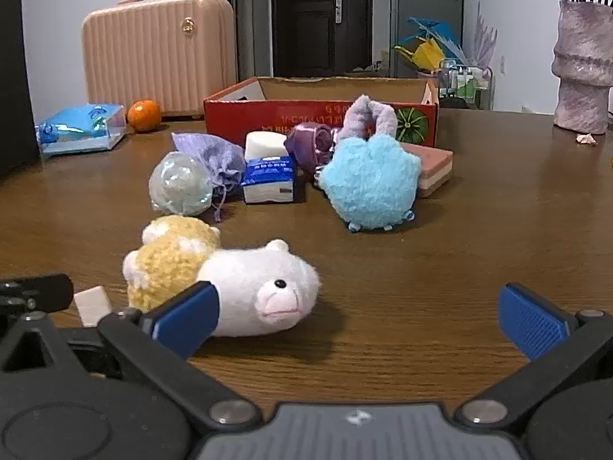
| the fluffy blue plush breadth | 8.2 cm |
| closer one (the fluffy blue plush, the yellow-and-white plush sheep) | the yellow-and-white plush sheep |
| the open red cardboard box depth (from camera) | 56.1 cm |
